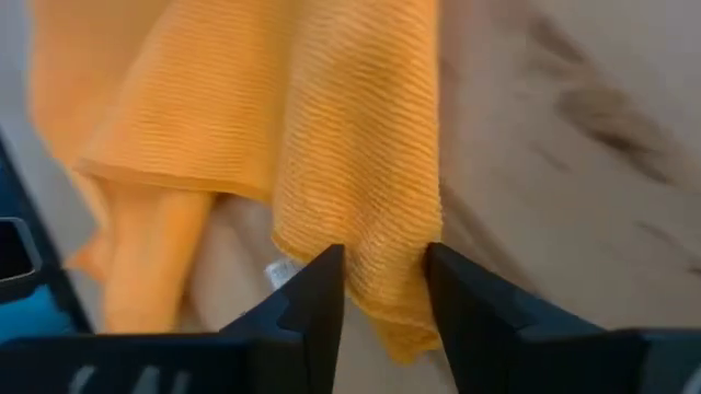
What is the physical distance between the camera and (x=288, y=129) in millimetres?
120

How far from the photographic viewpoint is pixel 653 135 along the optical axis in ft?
0.274

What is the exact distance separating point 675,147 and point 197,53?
15.3cm

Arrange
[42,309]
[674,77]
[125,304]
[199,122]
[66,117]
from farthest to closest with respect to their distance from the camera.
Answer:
[42,309]
[66,117]
[125,304]
[199,122]
[674,77]

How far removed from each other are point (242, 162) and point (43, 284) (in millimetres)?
183

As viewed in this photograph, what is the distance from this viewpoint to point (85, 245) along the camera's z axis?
0.208 m

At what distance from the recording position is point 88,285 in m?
0.211

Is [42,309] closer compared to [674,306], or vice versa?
[674,306]

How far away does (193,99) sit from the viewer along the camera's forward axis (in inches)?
5.45

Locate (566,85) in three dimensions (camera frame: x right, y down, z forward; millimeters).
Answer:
(55, -29, 91)

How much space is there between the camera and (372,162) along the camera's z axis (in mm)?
109

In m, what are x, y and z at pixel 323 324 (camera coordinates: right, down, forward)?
(-0.006, 0.025, 0.070)

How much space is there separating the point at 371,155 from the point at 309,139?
2.2 centimetres

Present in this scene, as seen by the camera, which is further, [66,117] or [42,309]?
[42,309]

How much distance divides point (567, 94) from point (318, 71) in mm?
71

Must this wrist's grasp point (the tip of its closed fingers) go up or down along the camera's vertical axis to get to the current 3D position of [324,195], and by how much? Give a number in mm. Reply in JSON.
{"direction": "up", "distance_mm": 19}

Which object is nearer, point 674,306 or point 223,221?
point 674,306

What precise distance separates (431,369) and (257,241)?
3.17 inches

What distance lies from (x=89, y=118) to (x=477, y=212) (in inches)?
8.02

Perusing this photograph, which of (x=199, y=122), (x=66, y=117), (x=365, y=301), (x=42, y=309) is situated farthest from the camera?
(x=42, y=309)

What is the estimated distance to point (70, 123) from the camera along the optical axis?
0.193m

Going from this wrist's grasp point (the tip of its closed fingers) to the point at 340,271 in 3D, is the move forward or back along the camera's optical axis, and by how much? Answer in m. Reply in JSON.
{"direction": "back", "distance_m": 0.022}

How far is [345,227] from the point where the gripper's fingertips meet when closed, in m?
0.017

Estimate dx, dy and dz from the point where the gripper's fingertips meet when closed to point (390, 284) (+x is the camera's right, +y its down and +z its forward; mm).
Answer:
(1, 8, 0)

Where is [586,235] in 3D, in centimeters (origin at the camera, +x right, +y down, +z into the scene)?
(6.1, 1.0, 9.2)

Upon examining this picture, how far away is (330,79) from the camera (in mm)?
110

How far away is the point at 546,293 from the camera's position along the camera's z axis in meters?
0.097
